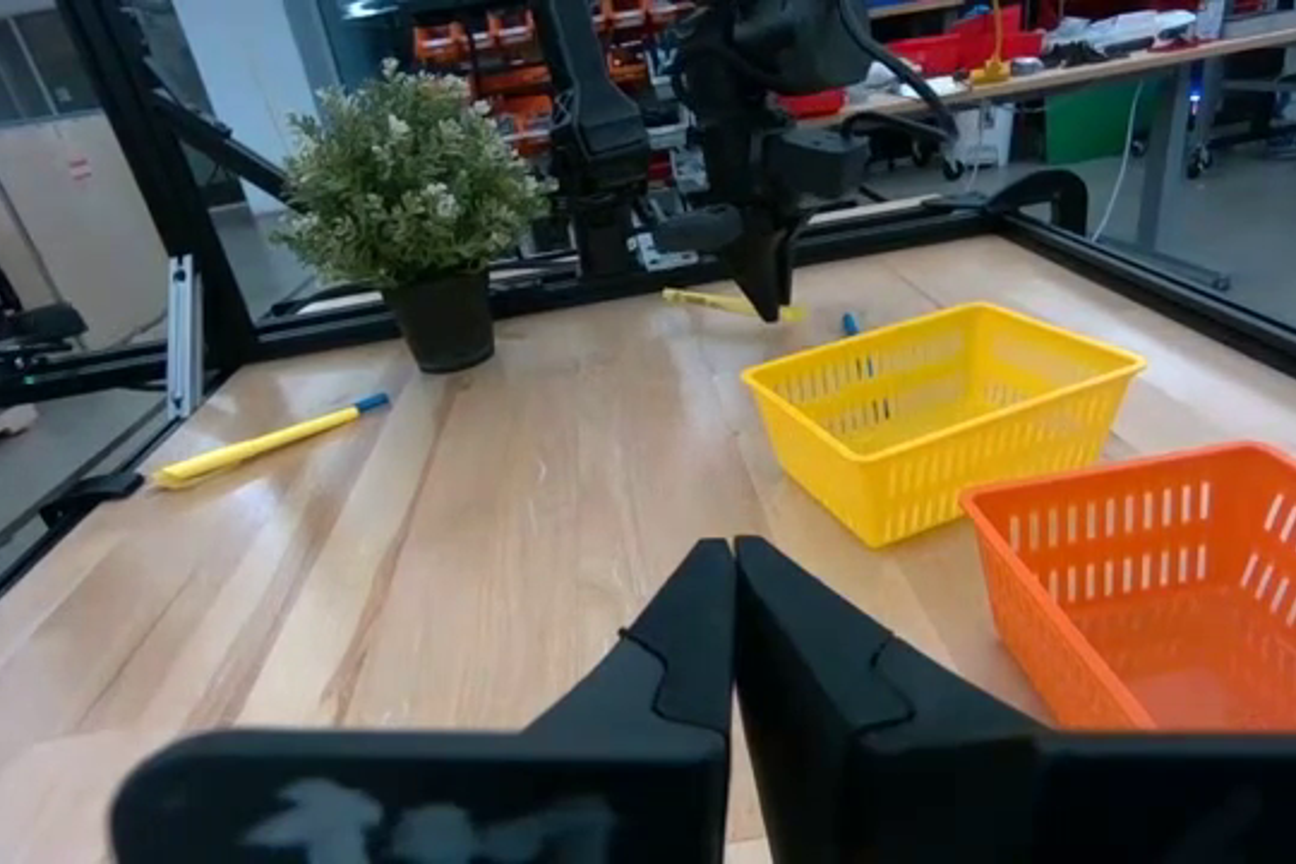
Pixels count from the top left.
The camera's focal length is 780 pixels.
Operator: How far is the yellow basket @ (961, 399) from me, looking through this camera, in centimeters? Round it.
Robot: Looks like 43cm.
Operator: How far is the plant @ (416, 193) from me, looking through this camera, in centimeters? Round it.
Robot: Looks like 52cm.
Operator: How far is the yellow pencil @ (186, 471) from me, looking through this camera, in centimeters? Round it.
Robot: Looks like 51cm.
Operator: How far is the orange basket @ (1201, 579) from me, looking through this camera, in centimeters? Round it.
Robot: Looks like 29cm.
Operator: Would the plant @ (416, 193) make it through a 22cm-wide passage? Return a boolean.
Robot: True
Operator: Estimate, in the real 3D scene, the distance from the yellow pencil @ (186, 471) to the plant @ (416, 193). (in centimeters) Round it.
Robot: approx 24cm
